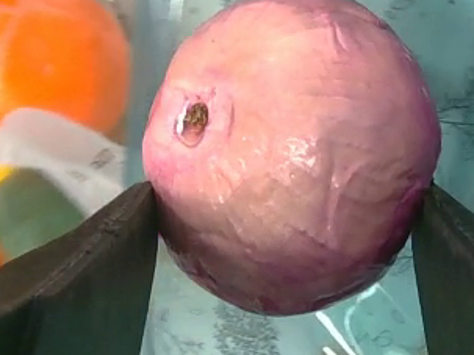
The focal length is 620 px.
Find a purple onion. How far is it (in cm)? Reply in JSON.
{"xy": [293, 146], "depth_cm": 11.5}
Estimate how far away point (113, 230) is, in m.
0.110
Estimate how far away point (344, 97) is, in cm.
11.7
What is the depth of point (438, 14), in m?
0.204
